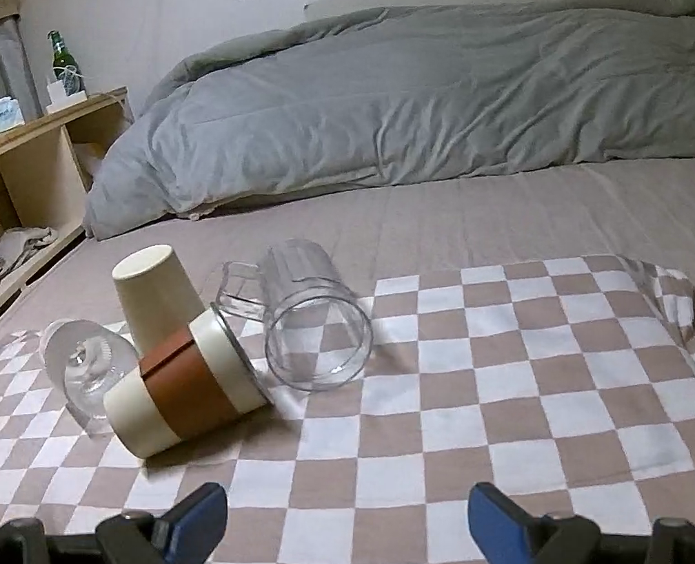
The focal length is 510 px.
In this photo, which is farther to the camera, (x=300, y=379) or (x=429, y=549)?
(x=300, y=379)

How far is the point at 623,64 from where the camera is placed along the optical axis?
3.000 ft

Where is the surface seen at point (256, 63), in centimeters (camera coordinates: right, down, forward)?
(-20.9, -52.2, 112.2)

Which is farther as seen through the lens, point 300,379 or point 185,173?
point 185,173

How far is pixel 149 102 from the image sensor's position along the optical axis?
1.219 meters

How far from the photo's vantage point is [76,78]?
1251mm

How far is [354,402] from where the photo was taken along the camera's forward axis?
336 mm

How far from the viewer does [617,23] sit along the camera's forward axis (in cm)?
96.6

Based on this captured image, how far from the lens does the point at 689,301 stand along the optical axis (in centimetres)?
43.8

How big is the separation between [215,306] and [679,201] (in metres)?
0.728

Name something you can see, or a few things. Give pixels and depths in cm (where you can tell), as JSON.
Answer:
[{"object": "upside-down cream paper cup", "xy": [154, 296], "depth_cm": 37.5}, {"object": "checkered cloth", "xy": [478, 410], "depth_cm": 30.4}, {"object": "clear mug", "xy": [306, 317]}, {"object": "small glass", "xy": [89, 372]}, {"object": "grey duvet", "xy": [478, 93], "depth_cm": 94.8}, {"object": "brown sleeve", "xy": [189, 382], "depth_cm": 30.4}]

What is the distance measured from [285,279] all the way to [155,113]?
34.95 inches

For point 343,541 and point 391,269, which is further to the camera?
point 391,269

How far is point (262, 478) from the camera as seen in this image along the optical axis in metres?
0.290

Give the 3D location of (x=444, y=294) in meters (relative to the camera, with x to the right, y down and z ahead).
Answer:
(0.082, 0.010, 0.431)

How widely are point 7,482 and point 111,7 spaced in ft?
4.418

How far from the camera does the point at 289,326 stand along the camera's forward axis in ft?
1.373

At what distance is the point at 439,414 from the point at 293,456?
9.5cm
